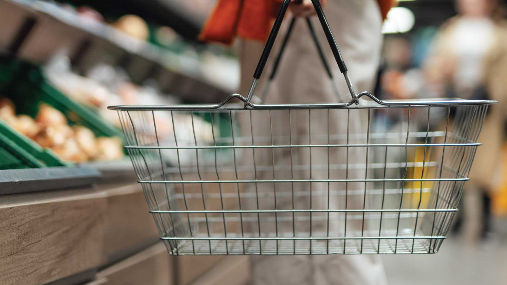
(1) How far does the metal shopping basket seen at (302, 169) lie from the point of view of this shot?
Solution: approx. 81.4 centimetres
